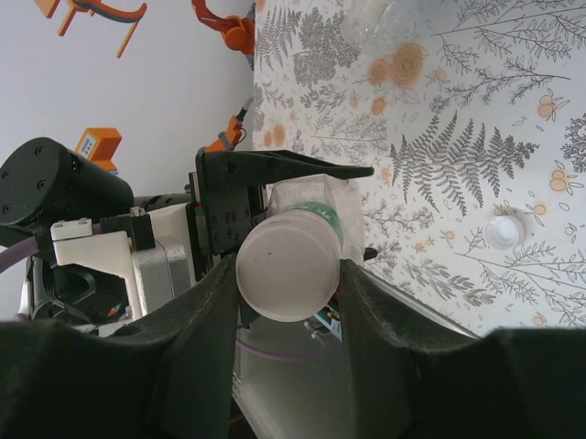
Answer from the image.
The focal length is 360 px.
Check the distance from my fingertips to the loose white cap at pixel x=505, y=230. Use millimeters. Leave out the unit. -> 257
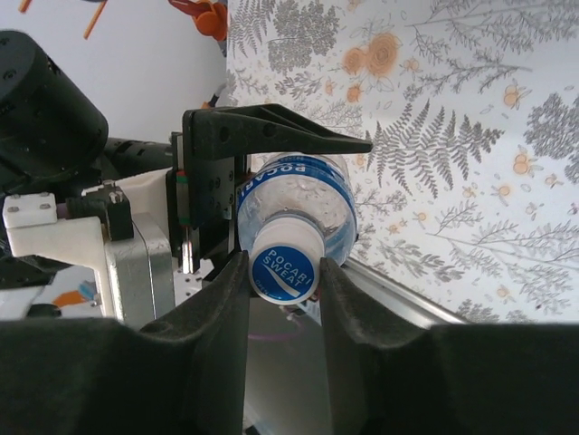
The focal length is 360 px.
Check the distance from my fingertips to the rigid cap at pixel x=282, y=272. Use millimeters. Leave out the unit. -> 10
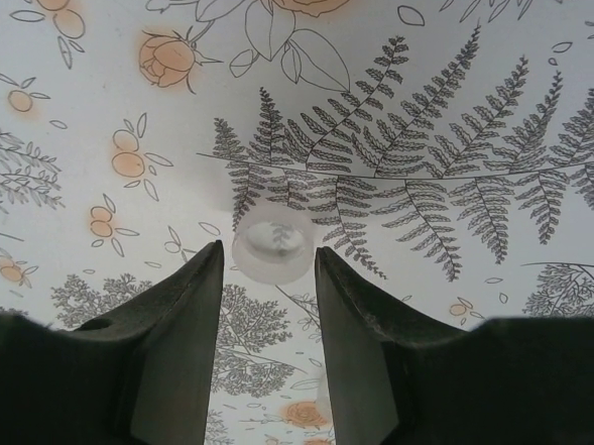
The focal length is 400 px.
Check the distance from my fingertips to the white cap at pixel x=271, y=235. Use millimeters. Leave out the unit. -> 17
